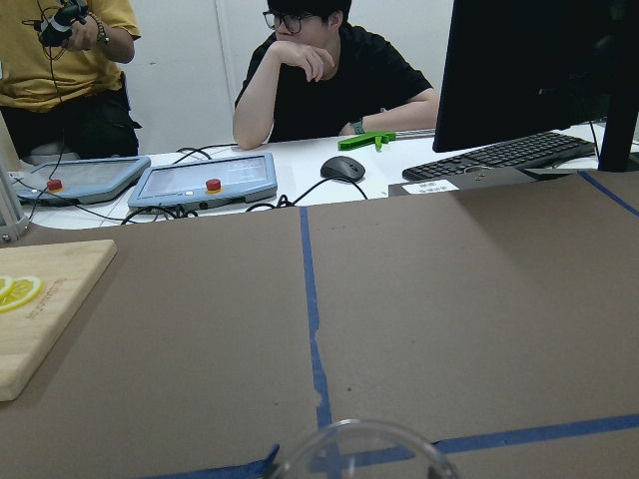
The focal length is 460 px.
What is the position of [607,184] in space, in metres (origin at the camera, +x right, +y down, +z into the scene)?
(0.395, -0.074, 0.634)

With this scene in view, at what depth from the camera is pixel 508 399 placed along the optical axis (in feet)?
1.070

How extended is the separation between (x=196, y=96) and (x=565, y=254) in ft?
7.316

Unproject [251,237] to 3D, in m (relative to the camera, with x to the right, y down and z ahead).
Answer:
(-0.087, -0.001, 0.575)

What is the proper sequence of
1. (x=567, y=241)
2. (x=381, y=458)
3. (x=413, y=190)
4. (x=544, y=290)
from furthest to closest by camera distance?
1. (x=413, y=190)
2. (x=567, y=241)
3. (x=544, y=290)
4. (x=381, y=458)

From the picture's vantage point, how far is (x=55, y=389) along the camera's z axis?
0.367 metres

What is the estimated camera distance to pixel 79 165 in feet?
3.724

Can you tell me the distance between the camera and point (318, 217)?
0.613 m

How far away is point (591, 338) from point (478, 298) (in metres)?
0.096

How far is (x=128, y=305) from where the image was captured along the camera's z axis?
0.462 meters

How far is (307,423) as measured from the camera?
1.054 ft

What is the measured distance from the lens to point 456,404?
0.326m

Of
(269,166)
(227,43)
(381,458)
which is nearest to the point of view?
(381,458)

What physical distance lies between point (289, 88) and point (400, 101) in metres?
0.320

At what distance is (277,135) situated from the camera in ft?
4.319

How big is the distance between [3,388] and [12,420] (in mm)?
28

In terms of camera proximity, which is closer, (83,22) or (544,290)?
(544,290)

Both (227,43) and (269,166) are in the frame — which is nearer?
(269,166)

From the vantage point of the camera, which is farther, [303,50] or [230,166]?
[303,50]

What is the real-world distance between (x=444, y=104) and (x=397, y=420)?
478 mm

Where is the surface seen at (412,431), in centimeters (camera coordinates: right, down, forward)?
(6.2, 13.0, 30.9)

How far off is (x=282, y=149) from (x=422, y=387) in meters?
0.972

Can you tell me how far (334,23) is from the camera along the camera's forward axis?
118.7 cm
